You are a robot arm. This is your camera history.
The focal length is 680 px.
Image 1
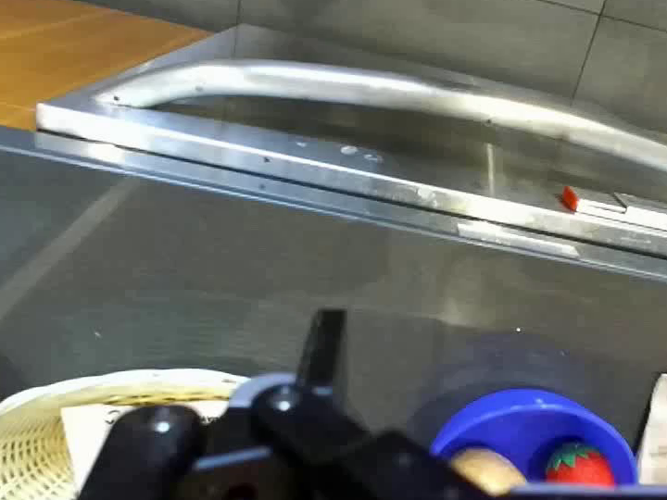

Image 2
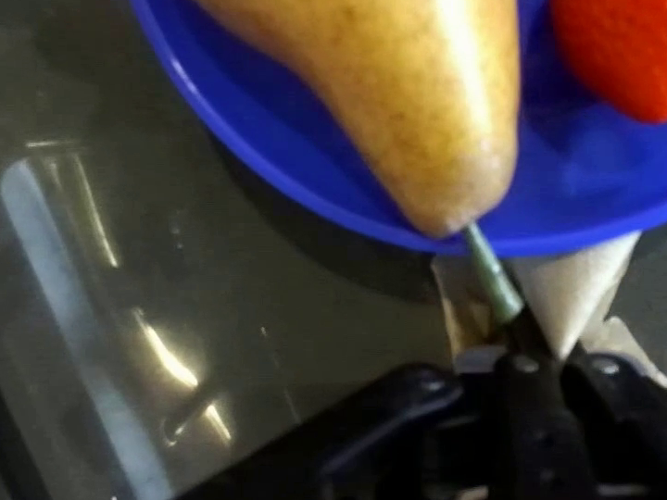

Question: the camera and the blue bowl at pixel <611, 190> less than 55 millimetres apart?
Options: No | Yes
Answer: No

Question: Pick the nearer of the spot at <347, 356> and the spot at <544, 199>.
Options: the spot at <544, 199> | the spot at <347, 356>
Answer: the spot at <544, 199>

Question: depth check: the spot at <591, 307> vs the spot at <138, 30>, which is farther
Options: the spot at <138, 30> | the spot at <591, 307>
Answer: the spot at <138, 30>

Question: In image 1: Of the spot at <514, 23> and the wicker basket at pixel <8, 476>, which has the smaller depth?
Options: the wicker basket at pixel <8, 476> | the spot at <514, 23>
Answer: the wicker basket at pixel <8, 476>

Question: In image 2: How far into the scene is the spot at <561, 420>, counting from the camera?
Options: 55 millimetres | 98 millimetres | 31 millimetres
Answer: 98 millimetres

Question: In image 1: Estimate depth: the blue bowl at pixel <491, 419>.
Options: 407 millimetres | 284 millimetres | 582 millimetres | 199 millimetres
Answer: 407 millimetres

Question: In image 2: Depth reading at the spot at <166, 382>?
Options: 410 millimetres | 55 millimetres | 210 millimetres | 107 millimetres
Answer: 210 millimetres

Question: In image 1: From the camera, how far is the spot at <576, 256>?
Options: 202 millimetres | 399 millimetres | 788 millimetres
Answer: 399 millimetres

